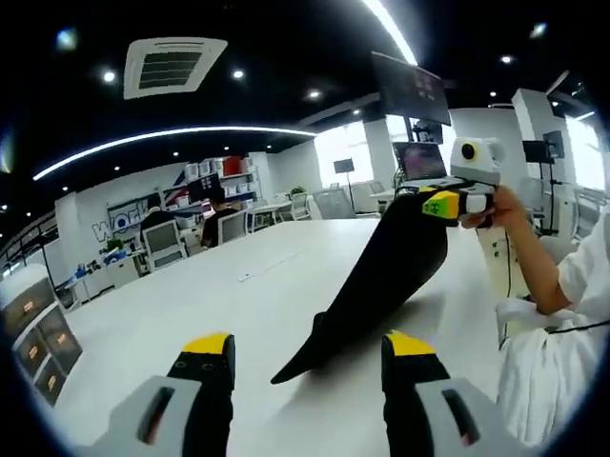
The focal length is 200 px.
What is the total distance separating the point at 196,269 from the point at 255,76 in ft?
10.05

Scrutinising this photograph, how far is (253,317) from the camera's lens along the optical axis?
13.67 inches

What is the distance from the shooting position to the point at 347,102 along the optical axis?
362.3 centimetres

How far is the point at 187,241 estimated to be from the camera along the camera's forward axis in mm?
2295

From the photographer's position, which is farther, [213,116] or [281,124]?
[281,124]

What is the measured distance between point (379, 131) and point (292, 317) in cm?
537.6

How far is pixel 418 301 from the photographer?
0.29 m

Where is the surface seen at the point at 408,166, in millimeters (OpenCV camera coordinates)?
(504, -380, 876)

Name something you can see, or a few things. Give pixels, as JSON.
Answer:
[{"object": "white short sleeve", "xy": [589, 267]}]

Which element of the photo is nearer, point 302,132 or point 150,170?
point 150,170

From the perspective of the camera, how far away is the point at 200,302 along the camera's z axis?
42.7cm

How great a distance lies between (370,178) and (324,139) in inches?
73.57

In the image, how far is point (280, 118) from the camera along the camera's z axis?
406.2cm

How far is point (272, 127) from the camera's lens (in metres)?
4.47

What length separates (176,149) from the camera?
12.410 feet

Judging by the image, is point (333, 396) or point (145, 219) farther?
point (145, 219)

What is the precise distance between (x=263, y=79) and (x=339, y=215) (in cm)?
252.5

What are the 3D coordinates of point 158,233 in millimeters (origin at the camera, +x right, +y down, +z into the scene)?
(-1671, -82, 1777)
